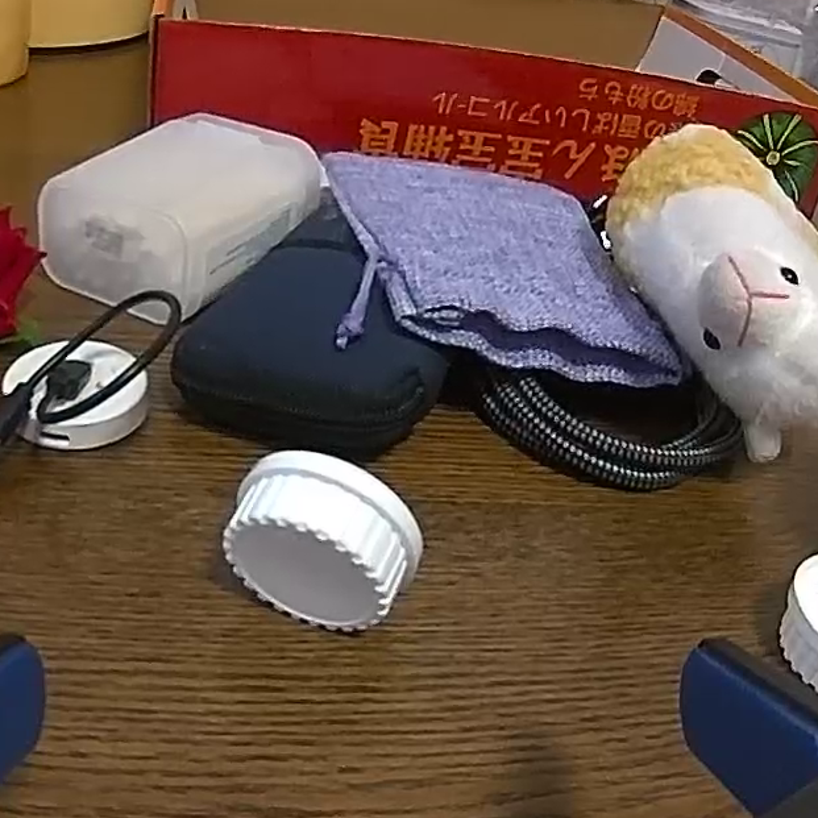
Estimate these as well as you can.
| width (the white ribbed lid at (x=315, y=536)) (millimetres) | 38 |
| front-most of the white ribbed lid at (x=315, y=536), the red cardboard box at (x=528, y=79) | white ribbed lid |
| point-to-point distance the black bag at (x=257, y=364)–the red cardboard box at (x=528, y=79) (millimetres) | 214 |
| camera depth of the purple drawstring bag at (x=491, y=264) (millimetres) | 284 |
